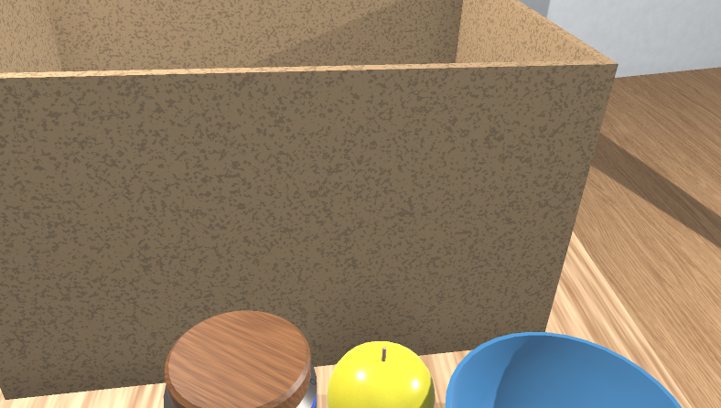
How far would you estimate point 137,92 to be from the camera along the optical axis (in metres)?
0.30

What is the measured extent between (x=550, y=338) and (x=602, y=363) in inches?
1.40

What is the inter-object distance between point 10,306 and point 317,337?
0.622ft

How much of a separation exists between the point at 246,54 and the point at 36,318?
0.974 feet

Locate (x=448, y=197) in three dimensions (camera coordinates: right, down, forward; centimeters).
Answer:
(5.5, -0.4, 37.0)

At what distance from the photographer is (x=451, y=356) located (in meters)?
0.44

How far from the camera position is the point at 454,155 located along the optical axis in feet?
1.17

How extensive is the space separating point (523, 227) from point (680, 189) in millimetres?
2527

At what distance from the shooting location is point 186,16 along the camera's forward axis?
53.0 cm

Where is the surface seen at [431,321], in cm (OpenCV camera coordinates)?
(5.1, 8.4, 42.5)

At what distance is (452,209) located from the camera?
376 mm

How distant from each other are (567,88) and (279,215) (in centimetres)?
18.3

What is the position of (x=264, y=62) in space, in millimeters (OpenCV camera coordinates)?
(-90, -133, 563)

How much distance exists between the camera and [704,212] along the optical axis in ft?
7.94

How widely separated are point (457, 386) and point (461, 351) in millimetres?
88

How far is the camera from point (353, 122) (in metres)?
0.33

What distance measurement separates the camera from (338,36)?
1.843 feet

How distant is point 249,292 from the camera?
0.38 meters
